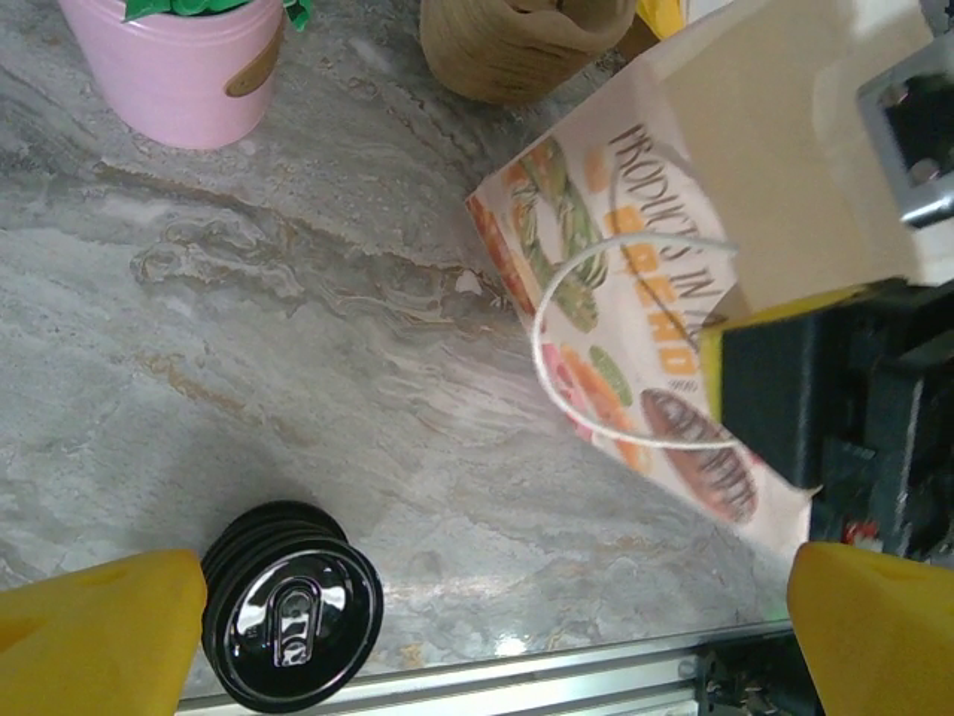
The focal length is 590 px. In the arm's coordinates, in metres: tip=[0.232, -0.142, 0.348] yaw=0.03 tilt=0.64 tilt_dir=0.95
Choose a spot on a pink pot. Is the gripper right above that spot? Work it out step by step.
Pink pot: at (179, 67)
Going straight down, the gripper lands at: (293, 432)
Gap right in the picture ≈ -0.065 m
Gap up in the picture ≈ 0.182 m
Picture right, in the arm's axes = (cos(yaw), sin(yaw)) = (cos(0.03), sin(0.03)) = (1.000, 0.030)
Picture up, in the arm's axes = (-sin(yaw), cos(yaw)) = (-0.030, 1.000)
Move = gap right · picture right + gap up · picture up = -0.065 · (1.000, 0.030) + 0.182 · (-0.030, 1.000) = (-0.070, 0.180) m
Target = tip + move = (0.232, -0.142) + (-0.070, 0.180) = (0.162, 0.038) m
Distance to move = √((-0.070)² + 0.180²) = 0.193 m
Lined up (within 0.02 m)? 0.193 ≥ 0.02, so no
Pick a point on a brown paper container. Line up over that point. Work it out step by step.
Brown paper container: at (515, 45)
Going straight down, the gripper lands at: (293, 432)
Gap right in the picture ≈ 0.109 m
Gap up in the picture ≈ 0.229 m
Picture right, in the arm's axes = (cos(yaw), sin(yaw)) = (cos(0.03), sin(0.03)) = (1.000, 0.030)
Picture up, in the arm's axes = (-sin(yaw), cos(yaw)) = (-0.030, 1.000)
Move = gap right · picture right + gap up · picture up = 0.109 · (1.000, 0.030) + 0.229 · (-0.030, 1.000) = (0.102, 0.232) m
Target = tip + move = (0.232, -0.142) + (0.102, 0.232) = (0.334, 0.090) m
Distance to move = √(0.102² + 0.232²) = 0.253 m
Already lined up (within 0.02 m)? 0.253 ≥ 0.02, so no
